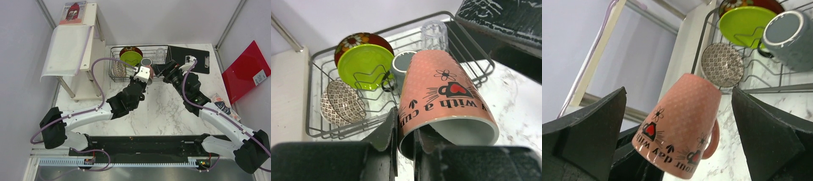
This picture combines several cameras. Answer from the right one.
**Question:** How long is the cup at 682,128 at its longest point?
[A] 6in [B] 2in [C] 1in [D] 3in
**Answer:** D

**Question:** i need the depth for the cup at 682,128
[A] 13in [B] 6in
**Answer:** B

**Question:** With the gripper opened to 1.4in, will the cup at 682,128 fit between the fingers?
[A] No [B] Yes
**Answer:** A

